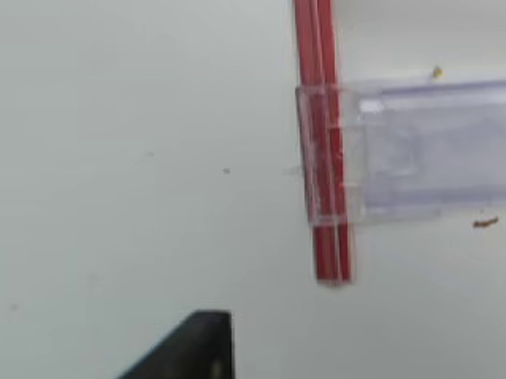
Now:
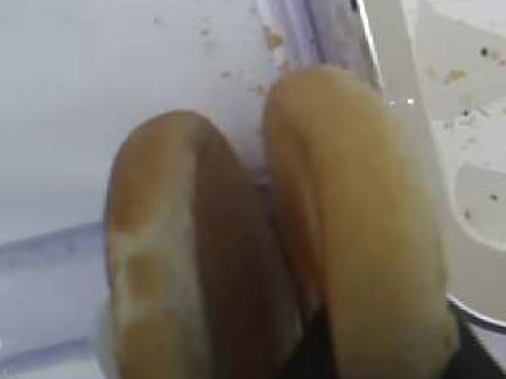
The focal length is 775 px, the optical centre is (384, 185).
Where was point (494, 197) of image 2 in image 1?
out of view
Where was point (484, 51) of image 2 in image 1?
out of view
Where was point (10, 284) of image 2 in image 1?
out of view
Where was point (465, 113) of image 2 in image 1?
out of view
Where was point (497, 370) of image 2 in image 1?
on the gripper
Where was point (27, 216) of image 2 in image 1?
out of view
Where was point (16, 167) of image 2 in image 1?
out of view
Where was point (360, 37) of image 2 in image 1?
out of view
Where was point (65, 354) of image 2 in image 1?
out of view
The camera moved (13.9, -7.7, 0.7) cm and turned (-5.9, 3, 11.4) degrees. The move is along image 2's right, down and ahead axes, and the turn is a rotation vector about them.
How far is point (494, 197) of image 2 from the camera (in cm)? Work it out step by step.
Match in image 1: out of view, so can't triangulate
Estimated depth ≈ 19.7 cm
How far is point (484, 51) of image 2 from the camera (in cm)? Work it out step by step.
Match in image 1: out of view, so can't triangulate
Estimated depth ≈ 18.4 cm
